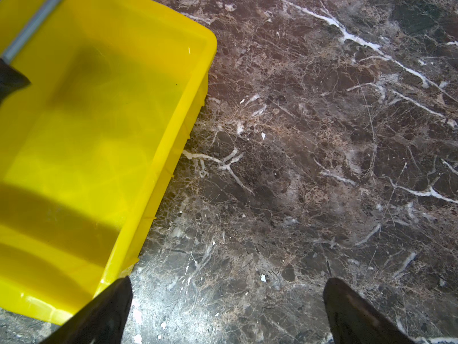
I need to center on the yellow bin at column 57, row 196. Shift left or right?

In the photo, the yellow bin is found to the left of the gripper.

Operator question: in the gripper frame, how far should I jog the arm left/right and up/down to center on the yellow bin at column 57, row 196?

To line the gripper up with the yellow bin at column 57, row 196 in its own frame, it should move 17.7 cm to the left and 2.1 cm down.

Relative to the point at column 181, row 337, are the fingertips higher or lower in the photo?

The fingertips are higher in the photo.

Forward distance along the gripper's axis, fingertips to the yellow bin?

The approach depth from the fingertips to the yellow bin is about 10.6 cm.

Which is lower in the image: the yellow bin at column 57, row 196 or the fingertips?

In the image, the fingertips appear lower than the yellow bin at column 57, row 196.

